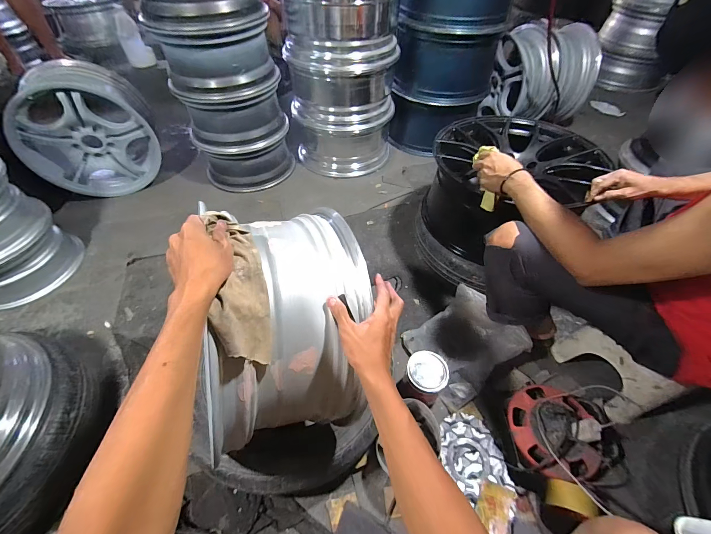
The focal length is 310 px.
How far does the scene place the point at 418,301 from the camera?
1034 millimetres

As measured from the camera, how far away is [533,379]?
857 millimetres

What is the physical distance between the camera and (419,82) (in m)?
1.388

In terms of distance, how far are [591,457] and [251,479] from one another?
2.349 feet

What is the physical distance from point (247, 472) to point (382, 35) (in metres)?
1.414

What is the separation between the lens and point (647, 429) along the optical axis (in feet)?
2.590

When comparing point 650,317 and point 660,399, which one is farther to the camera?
point 660,399

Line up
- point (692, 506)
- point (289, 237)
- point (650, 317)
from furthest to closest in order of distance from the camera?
1. point (692, 506)
2. point (650, 317)
3. point (289, 237)

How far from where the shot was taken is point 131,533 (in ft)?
0.770

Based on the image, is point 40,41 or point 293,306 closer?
point 293,306

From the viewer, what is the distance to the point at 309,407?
514 millimetres

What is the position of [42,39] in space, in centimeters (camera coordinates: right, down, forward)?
(-189.9, -138.1, 185.4)

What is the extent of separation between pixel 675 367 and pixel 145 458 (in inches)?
34.95

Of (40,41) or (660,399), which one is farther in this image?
(40,41)

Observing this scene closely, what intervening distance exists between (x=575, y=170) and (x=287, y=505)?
3.643 feet

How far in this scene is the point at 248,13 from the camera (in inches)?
39.80

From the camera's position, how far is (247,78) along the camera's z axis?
1.148 meters

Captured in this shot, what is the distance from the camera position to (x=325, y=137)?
4.778 feet

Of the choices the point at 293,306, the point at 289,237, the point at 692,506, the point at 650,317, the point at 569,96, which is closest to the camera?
the point at 293,306

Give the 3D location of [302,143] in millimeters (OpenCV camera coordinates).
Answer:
(-267, -625, 1546)

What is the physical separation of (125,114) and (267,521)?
146.8 cm

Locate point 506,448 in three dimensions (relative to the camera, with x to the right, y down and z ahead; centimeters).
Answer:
(37.2, 44.8, 75.4)

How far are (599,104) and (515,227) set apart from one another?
6.072ft
